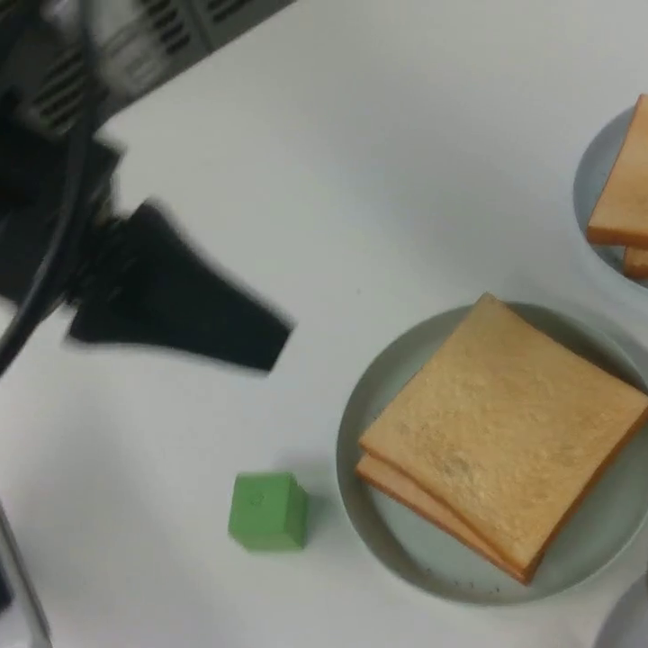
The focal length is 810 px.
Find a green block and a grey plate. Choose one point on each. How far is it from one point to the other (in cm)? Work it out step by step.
Green block: at (268, 500), depth ~ 46.4 cm
Grey plate: at (412, 547), depth ~ 46.4 cm
Offset across the image ~ 8.6 cm
Depth offset = 46.4 - 46.4 = 0.0 cm
Distance = sqrt(offset across the image**2 + depth offset**2) = sqrt(8.6**2 + 0.0**2) = 8.6 cm
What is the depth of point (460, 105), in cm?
64.0
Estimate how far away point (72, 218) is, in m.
0.263
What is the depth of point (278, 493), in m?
0.464
